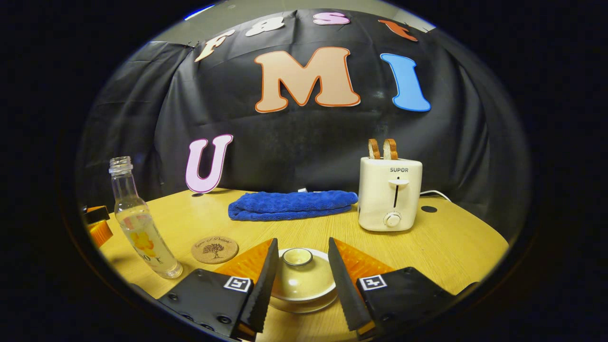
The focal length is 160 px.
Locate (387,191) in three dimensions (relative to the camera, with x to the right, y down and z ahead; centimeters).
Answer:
(16.0, 3.6, 26.5)

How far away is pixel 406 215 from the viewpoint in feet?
0.835

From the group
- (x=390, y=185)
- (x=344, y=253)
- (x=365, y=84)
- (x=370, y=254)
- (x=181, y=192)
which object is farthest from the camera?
(x=181, y=192)

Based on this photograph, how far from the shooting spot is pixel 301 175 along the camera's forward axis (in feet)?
1.940

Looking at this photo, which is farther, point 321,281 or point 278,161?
point 278,161

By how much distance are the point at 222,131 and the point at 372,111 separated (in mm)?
636

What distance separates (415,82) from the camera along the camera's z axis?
14.30 inches

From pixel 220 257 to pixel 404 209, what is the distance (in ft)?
1.180

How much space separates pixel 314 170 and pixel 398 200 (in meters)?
0.359

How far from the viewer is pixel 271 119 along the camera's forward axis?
1.781 feet

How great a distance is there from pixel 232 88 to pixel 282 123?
0.340m

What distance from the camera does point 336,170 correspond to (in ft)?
1.816

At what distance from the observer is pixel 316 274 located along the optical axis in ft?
0.370

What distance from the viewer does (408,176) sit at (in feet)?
0.795

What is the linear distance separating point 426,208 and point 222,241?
57.1 centimetres

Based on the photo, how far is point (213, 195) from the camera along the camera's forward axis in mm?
597

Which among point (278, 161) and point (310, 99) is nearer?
point (310, 99)

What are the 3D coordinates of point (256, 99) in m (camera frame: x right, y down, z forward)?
(-0.197, -0.351, 0.528)

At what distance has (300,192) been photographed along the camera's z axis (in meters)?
0.606

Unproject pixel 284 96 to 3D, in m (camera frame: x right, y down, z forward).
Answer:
(-0.079, -0.339, 0.503)

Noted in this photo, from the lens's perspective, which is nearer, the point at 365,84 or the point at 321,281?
the point at 321,281

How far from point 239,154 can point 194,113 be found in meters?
0.433

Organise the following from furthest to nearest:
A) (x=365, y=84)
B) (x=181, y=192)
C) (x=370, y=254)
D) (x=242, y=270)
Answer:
(x=181, y=192), (x=365, y=84), (x=370, y=254), (x=242, y=270)
